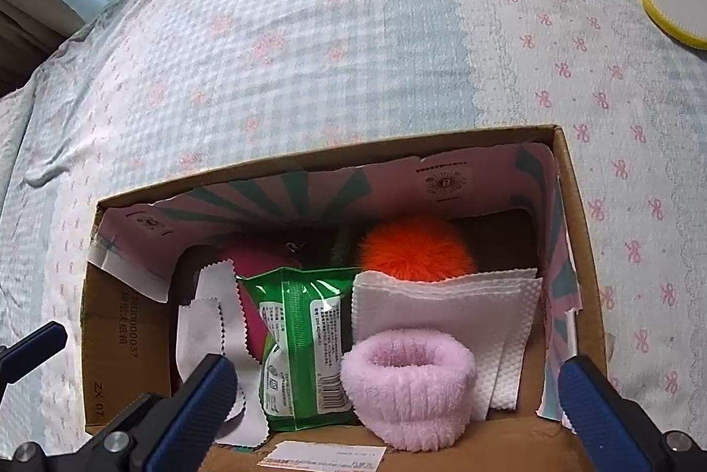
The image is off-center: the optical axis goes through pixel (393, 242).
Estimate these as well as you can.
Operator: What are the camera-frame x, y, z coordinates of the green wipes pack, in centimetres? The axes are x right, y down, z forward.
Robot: -5.1, 3.1, 20.6
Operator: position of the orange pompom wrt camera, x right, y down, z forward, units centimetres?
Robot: 1.2, -0.2, 20.7
